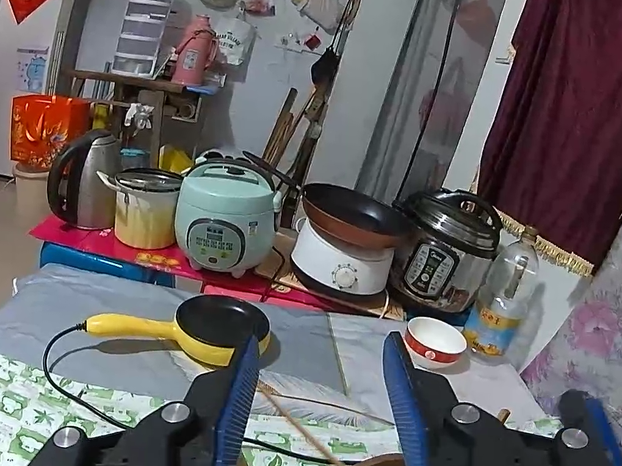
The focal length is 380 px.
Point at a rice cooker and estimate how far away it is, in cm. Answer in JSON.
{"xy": [226, 213], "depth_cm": 68.3}
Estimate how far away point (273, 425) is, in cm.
43.4
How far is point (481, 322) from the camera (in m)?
0.694
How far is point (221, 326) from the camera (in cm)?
54.5
